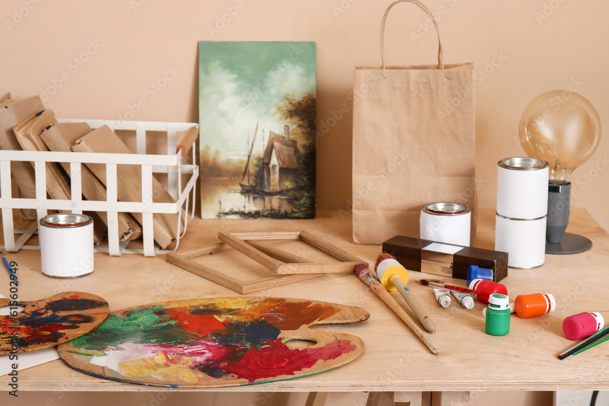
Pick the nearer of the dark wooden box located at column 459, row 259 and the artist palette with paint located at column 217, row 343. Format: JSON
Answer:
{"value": "artist palette with paint"}
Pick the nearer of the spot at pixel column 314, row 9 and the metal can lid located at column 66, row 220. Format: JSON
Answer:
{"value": "metal can lid located at column 66, row 220"}
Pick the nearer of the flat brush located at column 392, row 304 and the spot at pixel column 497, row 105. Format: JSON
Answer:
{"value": "flat brush located at column 392, row 304"}
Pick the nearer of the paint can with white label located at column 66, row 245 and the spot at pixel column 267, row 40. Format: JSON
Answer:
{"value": "paint can with white label located at column 66, row 245"}
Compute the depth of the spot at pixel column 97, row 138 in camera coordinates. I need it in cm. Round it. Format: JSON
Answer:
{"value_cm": 131}
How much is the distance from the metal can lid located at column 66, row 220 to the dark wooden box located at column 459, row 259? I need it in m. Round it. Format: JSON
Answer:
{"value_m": 0.56}
